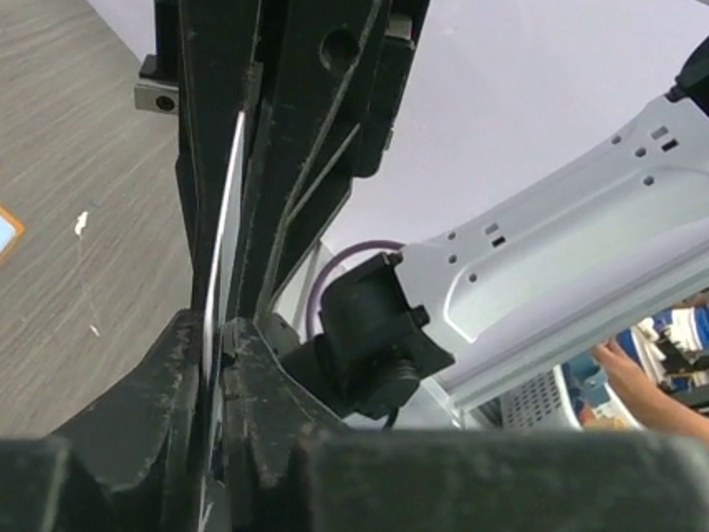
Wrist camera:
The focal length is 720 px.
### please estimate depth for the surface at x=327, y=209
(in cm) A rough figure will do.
Maybe 21 cm.

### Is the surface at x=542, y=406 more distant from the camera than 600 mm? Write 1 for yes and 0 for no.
1

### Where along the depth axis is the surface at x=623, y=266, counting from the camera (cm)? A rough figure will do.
About 75 cm from the camera.

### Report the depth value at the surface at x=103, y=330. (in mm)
Depth: 440 mm.

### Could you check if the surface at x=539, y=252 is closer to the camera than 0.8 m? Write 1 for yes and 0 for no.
1

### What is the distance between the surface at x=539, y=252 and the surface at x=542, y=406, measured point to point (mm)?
They're about 475 mm apart.

